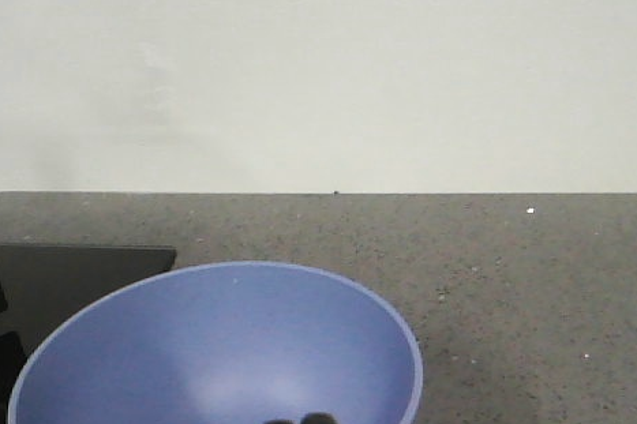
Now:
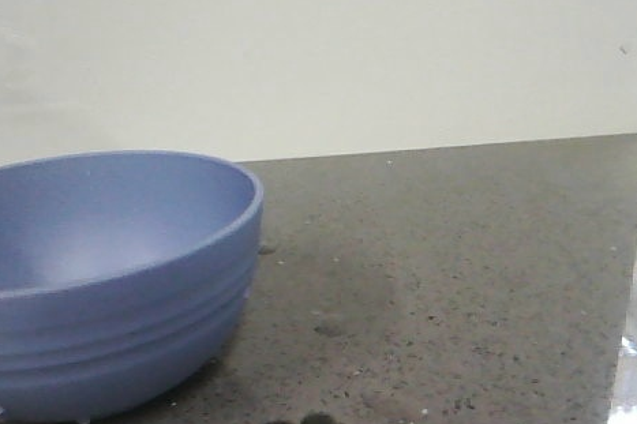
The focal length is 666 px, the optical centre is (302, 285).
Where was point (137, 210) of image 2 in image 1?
[281, 324]
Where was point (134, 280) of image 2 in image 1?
out of view
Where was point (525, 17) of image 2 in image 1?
out of view
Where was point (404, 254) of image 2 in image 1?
[548, 362]
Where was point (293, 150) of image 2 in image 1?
[425, 184]
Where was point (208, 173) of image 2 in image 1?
[357, 302]
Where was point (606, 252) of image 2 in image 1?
out of view
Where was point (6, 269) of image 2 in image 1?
[156, 383]
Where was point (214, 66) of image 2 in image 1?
[352, 97]
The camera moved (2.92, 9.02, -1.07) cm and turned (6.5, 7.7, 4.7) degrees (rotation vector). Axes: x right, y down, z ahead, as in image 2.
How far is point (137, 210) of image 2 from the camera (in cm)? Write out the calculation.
Same point in image 1: (281, 324)
Lens distortion: small
Corrected for the turn = (281, 324) rotated by (-6.5, -7.7, -4.7) degrees = (196, 407)
Parallax in y = 407 - 210 = 197 px
Pixels from centre = 407 - 285 = 122 px
Depth = (focal length · move down - pixels from centre · move ahead) / parallax = (666 · 9.02 - 122 · (-1.07)) / 197 = (6007.32 - (-130.54)) / 197 = 6137.86 / 197 = 31.2 cm
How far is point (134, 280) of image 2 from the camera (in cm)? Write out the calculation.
Same point in image 1: out of view, so can't triangulate
Depth ≈ 19.1 cm
